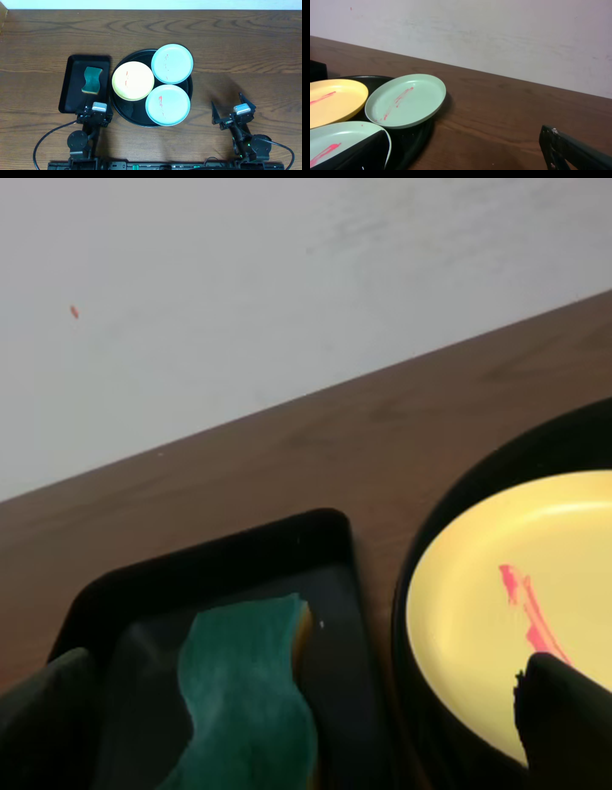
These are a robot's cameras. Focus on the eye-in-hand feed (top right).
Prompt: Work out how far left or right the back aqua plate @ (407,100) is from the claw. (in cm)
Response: Left: 13 cm.

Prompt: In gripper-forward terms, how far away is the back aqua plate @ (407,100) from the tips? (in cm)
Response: 25 cm.

